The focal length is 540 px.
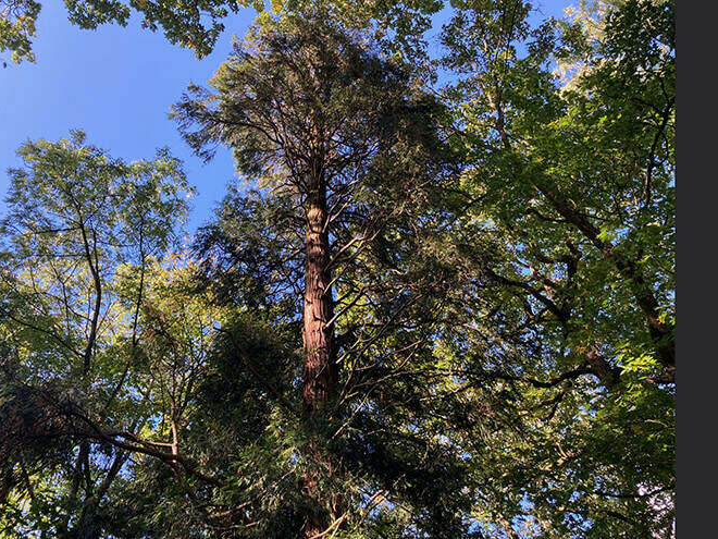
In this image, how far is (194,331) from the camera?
8.05m

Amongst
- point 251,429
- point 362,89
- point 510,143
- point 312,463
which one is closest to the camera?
point 312,463

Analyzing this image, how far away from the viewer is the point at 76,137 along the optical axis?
26.9 feet

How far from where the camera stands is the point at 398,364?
216 inches

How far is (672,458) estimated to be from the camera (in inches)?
225

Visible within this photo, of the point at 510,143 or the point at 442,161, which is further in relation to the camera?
the point at 510,143

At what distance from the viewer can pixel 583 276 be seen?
6968mm

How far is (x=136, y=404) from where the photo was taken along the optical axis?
763 cm

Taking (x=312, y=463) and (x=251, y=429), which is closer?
(x=312, y=463)

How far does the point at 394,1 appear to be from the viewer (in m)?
6.07

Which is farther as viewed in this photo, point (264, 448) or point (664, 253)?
point (664, 253)

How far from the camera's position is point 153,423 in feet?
25.7

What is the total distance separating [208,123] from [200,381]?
306 cm

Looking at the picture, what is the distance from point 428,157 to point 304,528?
3729 millimetres

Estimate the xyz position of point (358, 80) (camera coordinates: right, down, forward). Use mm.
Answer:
(-18, -2269, 6441)

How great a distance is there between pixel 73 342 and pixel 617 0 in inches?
444

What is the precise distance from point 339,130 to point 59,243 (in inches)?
203

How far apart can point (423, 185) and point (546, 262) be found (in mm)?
4081

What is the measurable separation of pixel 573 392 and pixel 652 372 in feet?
7.04

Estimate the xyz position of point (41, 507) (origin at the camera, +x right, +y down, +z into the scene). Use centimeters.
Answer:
(-330, 248, 534)

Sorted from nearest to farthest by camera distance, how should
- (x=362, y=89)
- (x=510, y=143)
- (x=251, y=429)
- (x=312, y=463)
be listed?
(x=312, y=463), (x=251, y=429), (x=362, y=89), (x=510, y=143)

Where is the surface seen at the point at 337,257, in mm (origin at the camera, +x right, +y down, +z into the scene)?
(-245, -132, 5921)

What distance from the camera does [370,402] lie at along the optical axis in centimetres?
499
